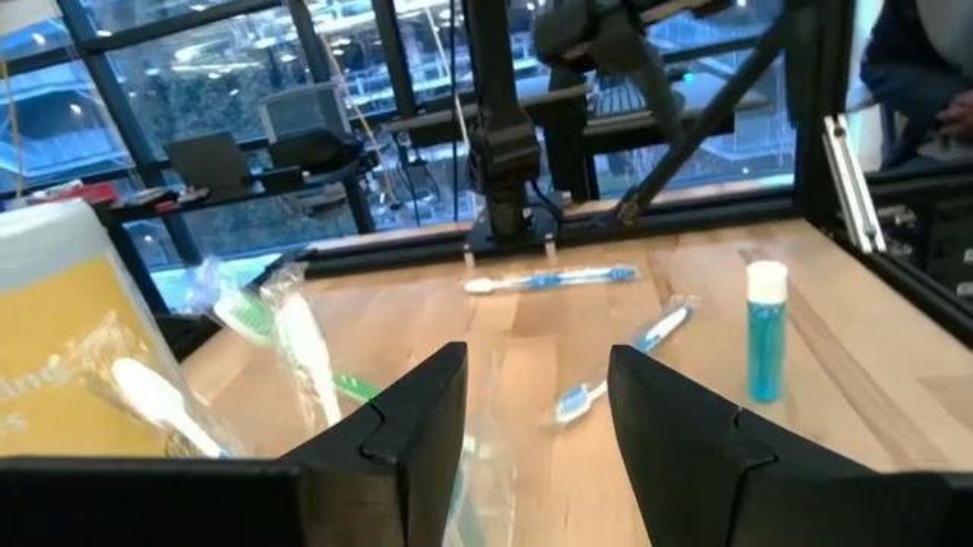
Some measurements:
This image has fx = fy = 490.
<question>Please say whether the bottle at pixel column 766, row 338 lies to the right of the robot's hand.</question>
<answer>Yes</answer>
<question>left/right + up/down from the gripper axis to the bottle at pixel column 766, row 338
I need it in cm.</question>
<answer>16.4 cm to the right and 8.6 cm down</answer>
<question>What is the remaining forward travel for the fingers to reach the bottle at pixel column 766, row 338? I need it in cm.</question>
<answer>Roughly 18.2 cm</answer>
